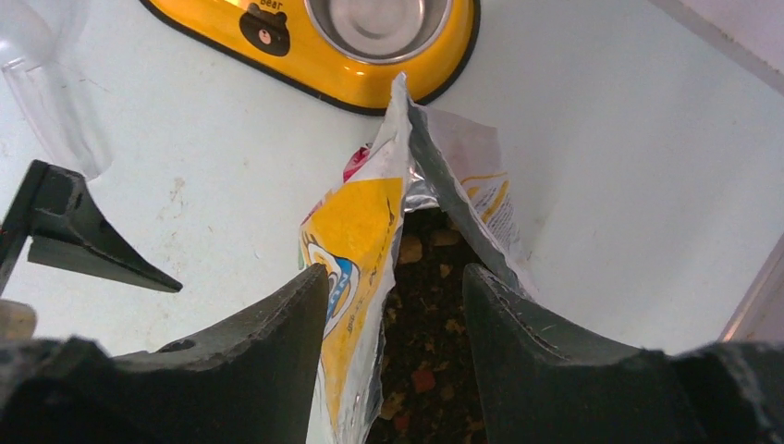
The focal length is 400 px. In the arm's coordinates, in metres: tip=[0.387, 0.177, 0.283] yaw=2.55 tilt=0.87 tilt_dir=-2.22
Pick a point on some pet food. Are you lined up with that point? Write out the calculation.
Pet food: pixel (425, 324)
Going straight down, the gripper lands at: (380, 235)
Gap right in the image ~ 0.029 m
Gap up in the image ~ -0.055 m
Image right, in the arm's axes = (cos(yaw), sin(yaw)) = (cos(2.55), sin(2.55)) = (-0.830, 0.558)
Image up, in the arm's axes = (-sin(yaw), cos(yaw)) = (-0.558, -0.830)
Move = gap right * image right + gap up * image up = 0.029 * (-0.830, 0.558) + (-0.055) * (-0.558, -0.830) = (0.007, 0.062) m
New position = tip + move = (0.387, 0.177) + (0.007, 0.062) = (0.394, 0.239) m
Length of the move = sqrt(0.007**2 + 0.062**2) = 0.062 m
Lined up (within 0.02 m)? 0.062 >= 0.02, so no
